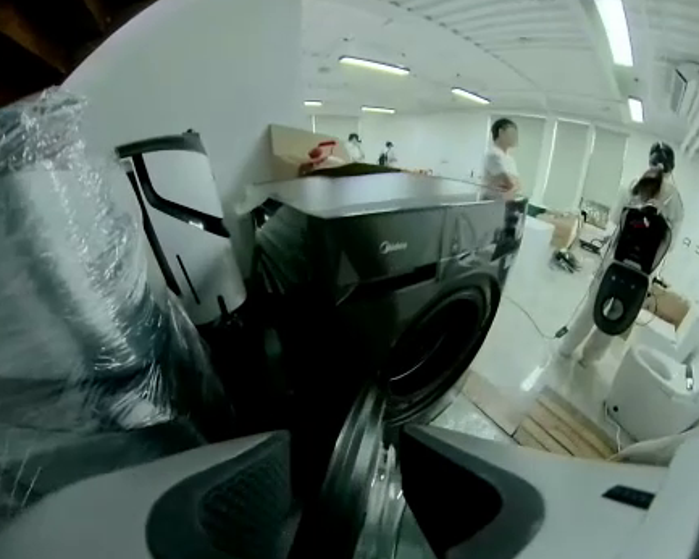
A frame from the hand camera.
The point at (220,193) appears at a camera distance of 134.8 cm.
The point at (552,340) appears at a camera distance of 170.9 cm.
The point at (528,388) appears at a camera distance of 127.0 cm.
